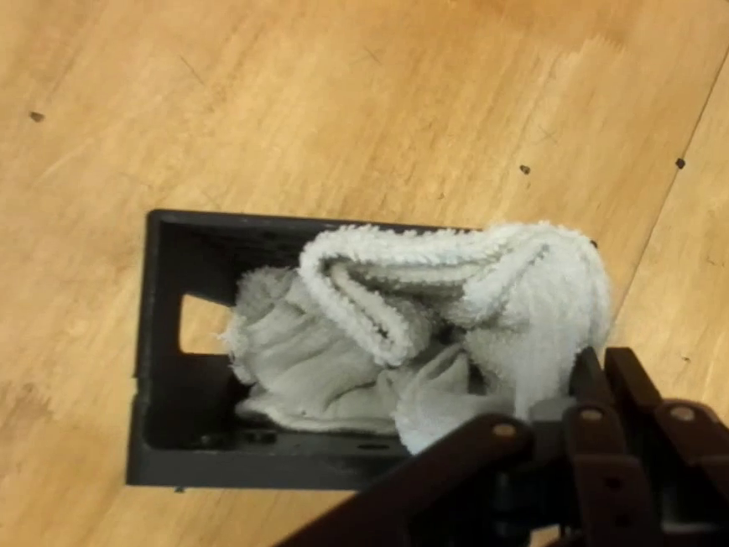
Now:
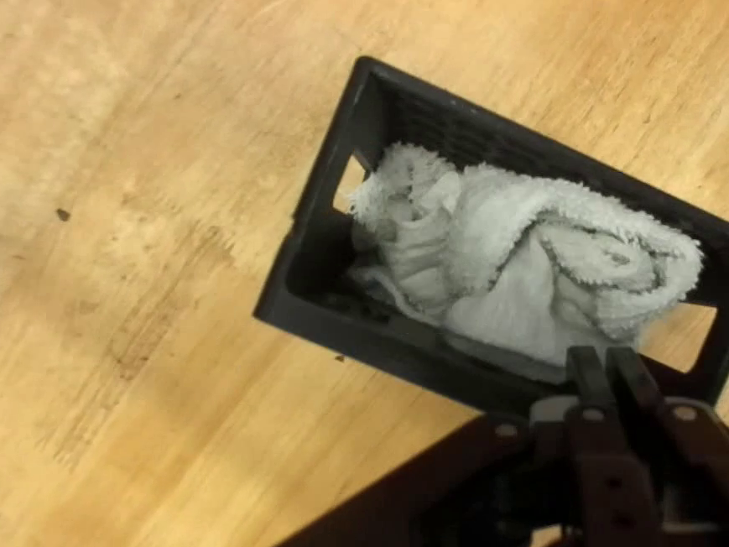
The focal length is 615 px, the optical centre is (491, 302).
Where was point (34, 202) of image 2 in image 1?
out of view
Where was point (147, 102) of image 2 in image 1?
out of view
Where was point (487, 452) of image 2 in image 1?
on the gripper
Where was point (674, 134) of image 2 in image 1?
[470, 204]
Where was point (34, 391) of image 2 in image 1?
out of view
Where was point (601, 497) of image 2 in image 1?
on the gripper
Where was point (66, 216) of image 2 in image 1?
out of view
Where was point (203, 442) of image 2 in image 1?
out of view
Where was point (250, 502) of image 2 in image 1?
out of view
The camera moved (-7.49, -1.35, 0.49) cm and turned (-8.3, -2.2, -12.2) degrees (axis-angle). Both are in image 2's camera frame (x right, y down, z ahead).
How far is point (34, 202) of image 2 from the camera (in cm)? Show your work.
In image 1: out of view, so can't triangulate
Depth by eye ≈ 28.7 cm
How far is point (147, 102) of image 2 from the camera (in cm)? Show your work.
In image 1: out of view, so can't triangulate
Depth by eye ≈ 28.7 cm
